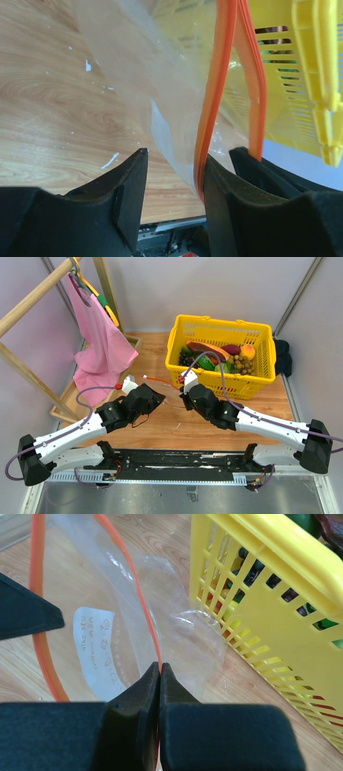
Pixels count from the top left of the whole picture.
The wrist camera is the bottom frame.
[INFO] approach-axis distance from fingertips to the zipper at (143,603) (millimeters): 187
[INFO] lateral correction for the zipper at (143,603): left
